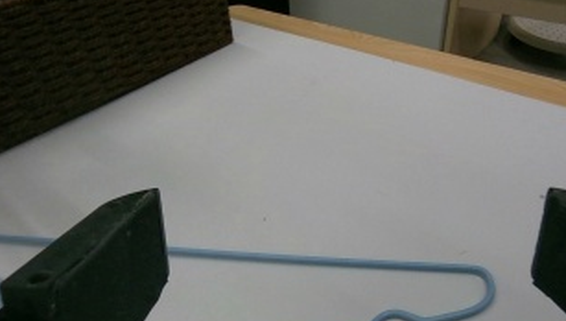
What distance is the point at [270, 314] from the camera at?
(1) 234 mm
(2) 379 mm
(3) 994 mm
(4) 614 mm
1
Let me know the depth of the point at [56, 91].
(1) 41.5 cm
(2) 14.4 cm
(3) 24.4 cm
1
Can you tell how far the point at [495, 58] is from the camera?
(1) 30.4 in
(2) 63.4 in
2
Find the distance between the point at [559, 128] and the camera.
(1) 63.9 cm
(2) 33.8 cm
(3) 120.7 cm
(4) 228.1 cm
2
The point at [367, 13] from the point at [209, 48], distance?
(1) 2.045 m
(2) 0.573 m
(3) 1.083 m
3
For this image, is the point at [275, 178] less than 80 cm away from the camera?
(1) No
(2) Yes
2
